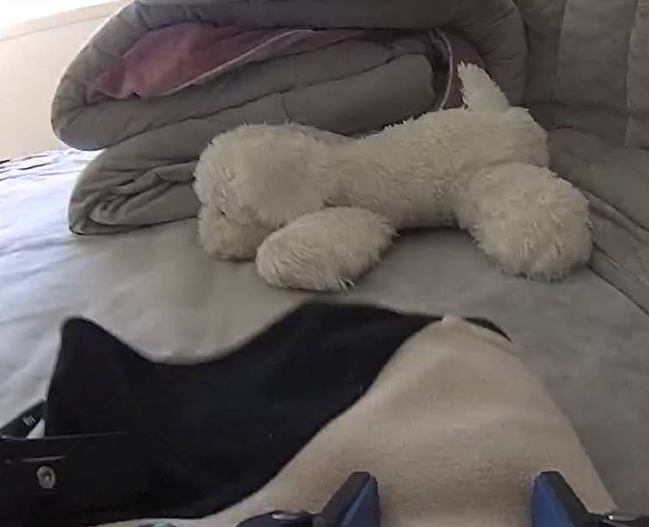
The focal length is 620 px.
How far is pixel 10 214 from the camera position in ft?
2.752

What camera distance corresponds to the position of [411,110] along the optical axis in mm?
648

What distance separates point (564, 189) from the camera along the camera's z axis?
397mm

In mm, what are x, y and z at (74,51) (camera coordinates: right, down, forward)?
(-1088, -902, 2353)

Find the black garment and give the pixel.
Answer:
[189,406]

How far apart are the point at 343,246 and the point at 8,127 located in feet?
8.274

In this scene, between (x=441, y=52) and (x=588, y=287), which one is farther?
(x=441, y=52)

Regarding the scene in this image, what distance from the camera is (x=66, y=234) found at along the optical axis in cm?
66.3

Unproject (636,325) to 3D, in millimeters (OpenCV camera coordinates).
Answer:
(167, 31, 299)

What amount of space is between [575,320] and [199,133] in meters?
0.459

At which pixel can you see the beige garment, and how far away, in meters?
(454,406), 0.158 meters

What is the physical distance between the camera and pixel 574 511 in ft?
0.315

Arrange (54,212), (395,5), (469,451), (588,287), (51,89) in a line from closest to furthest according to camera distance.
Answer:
(469,451)
(588,287)
(395,5)
(54,212)
(51,89)

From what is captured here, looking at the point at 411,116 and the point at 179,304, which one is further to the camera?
the point at 411,116

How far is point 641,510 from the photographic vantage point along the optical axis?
187 millimetres

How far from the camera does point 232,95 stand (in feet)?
2.100

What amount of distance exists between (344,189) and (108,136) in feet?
1.092

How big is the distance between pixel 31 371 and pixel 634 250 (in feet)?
1.277

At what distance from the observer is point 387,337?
0.659 ft
